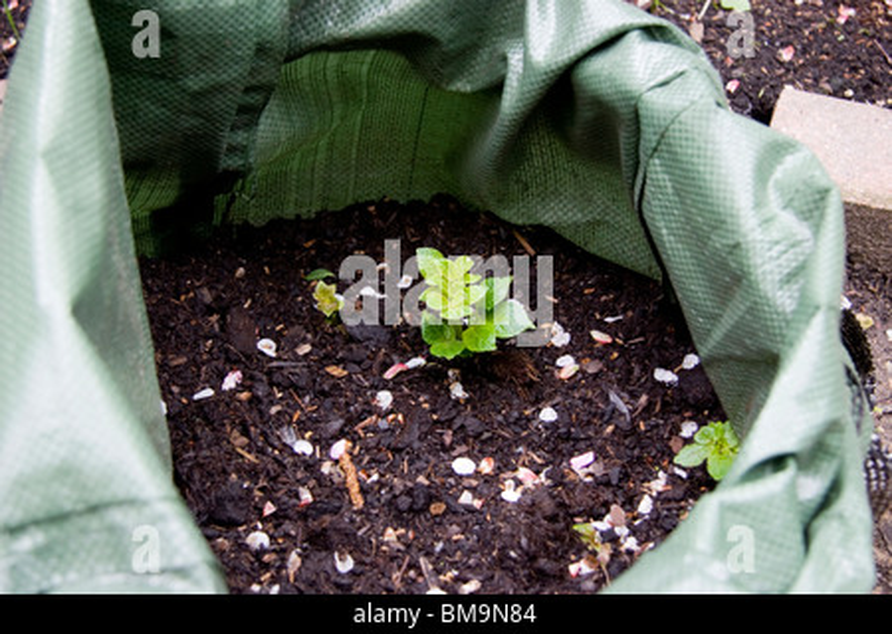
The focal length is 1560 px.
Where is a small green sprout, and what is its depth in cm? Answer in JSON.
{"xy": [464, 308], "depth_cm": 92.3}
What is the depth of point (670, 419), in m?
0.966
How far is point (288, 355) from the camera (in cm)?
99.1
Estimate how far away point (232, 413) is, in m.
0.958
